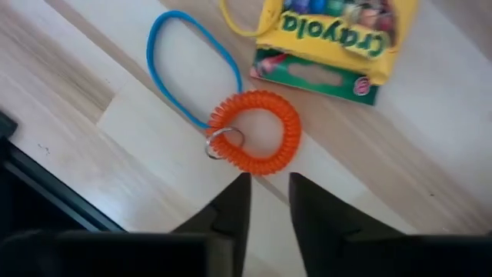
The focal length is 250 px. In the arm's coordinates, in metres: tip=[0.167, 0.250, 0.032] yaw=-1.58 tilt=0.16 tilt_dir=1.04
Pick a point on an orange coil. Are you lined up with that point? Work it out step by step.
Orange coil: at (257, 99)
Spot straight below the gripper: (273, 151)
Error right in the picture ~ -0.010 m
Error up in the picture ~ 0.031 m
Picture right, in the arm's axes = (cos(yaw), sin(yaw)) = (cos(-1.58), sin(-1.58)) = (-0.009, -1.000)
Picture up, in the arm's axes = (-sin(yaw), cos(yaw)) = (1.000, -0.009)
Move = error right * picture right + error up * picture up = -0.010 * (-0.009, -1.000) + 0.031 * (1.000, -0.009) = (0.031, 0.010) m
Goal = tip + move = (0.167, 0.250) + (0.031, 0.010) = (0.198, 0.260) m
Distance to move = sqrt(0.031**2 + 0.010**2) = 0.033 m
Lined up (within 0.02 m)? 0.033 >= 0.02, so no
